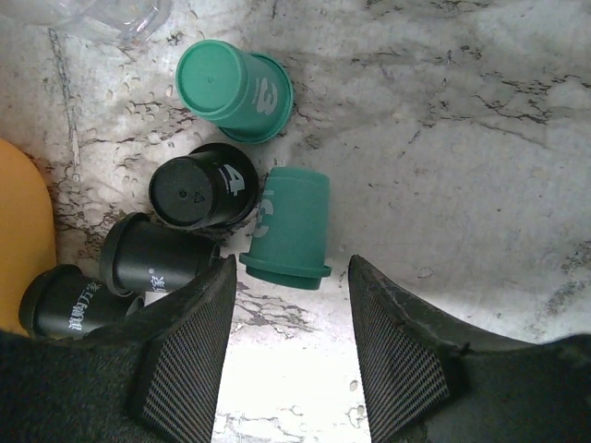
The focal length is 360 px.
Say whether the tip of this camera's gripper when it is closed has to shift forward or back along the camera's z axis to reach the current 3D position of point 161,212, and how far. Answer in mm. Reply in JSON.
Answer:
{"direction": "back", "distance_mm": 23}

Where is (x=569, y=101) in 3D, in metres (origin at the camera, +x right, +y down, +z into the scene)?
(0.101, -0.046, 0.133)

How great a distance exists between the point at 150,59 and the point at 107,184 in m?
0.06

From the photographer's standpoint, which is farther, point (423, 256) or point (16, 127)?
point (16, 127)

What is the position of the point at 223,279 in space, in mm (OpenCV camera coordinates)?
(-25, 19, 124)

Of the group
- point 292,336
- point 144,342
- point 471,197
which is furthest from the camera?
point 292,336

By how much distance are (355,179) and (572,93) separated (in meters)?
0.09

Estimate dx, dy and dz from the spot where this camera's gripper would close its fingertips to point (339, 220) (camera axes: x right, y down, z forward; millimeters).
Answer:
(24, -19, 7)

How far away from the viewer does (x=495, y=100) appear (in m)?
0.14

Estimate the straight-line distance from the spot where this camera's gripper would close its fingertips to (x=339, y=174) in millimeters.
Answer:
45

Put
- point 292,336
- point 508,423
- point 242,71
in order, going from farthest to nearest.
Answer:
point 292,336, point 242,71, point 508,423

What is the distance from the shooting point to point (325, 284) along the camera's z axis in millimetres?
161

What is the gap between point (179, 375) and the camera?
0.261ft

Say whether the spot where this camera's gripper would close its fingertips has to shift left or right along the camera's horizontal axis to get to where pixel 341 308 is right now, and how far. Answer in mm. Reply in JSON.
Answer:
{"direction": "right", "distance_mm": 25}

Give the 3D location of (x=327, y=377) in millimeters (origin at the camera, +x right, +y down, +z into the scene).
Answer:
(14, 71, 167)

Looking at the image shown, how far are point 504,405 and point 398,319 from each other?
1.61 inches

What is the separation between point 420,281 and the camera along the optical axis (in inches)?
6.01

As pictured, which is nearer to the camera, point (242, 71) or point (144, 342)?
point (144, 342)

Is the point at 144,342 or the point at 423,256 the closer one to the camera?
the point at 144,342

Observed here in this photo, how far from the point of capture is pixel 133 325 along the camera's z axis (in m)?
0.08

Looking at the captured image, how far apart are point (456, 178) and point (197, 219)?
10.2 cm

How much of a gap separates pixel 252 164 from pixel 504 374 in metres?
0.13

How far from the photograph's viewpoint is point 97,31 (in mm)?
143

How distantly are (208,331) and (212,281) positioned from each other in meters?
0.02

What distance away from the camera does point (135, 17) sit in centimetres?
15.1

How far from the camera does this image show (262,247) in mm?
132

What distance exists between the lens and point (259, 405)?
0.18 m
